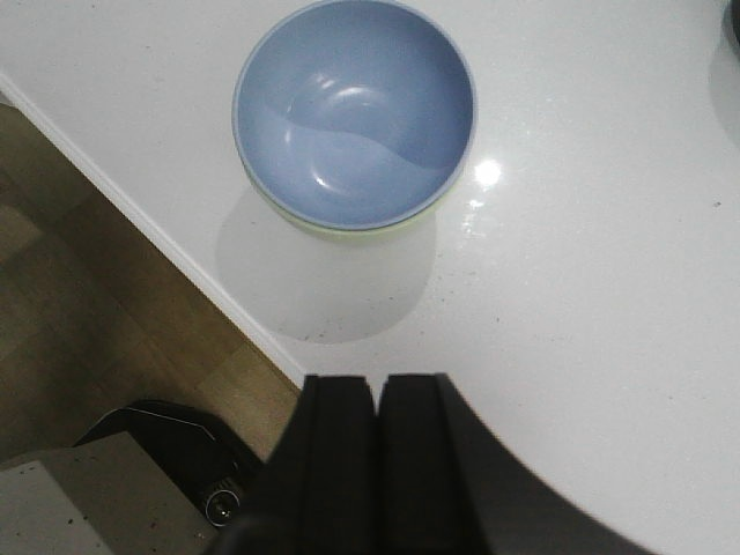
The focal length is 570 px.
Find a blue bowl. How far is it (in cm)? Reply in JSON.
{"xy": [353, 97], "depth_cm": 37.1}
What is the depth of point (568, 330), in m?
0.344
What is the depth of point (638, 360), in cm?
33.7
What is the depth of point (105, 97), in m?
0.408
